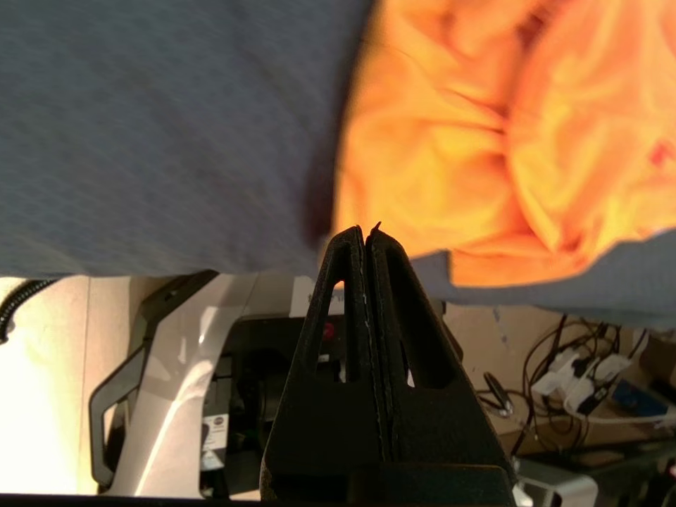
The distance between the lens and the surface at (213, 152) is 18.7 centimetres.
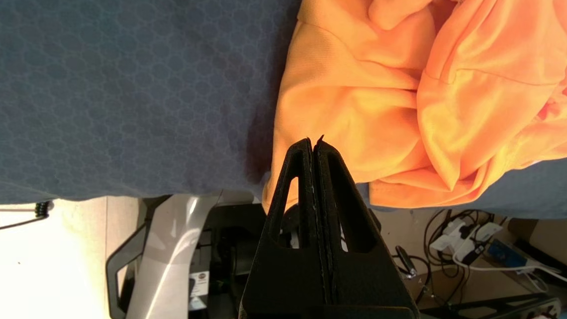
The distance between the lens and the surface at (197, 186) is 20.4 centimetres.
